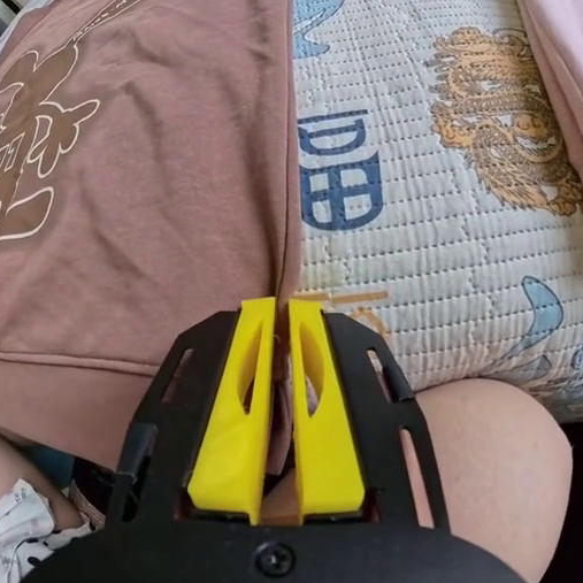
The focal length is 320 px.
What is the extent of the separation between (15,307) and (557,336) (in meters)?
0.447

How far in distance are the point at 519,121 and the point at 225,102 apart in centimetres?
23.7

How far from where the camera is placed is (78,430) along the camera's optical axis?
0.657ft

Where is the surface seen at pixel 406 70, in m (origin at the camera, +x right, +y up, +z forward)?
(0.099, 0.190, 0.233)

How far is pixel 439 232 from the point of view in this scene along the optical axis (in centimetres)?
19.8

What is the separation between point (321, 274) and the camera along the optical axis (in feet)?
0.702

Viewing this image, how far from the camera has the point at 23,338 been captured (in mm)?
227

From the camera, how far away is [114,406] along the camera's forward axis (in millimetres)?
198

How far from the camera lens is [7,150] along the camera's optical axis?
32.1 cm

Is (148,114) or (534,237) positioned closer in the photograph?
(534,237)

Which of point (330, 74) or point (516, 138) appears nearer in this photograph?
point (516, 138)

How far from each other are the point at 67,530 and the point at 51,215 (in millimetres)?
484

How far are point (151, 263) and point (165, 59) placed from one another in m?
0.229

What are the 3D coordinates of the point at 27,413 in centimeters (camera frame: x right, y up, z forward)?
(-23.5, -10.5, 21.5)

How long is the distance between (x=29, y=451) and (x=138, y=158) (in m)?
0.677

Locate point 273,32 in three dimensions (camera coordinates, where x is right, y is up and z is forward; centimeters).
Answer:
(-1.5, 24.5, 25.2)

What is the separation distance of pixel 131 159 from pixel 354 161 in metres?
0.185

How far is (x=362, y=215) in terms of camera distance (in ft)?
0.693

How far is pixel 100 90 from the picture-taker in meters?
0.286

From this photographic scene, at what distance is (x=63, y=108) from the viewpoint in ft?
0.979
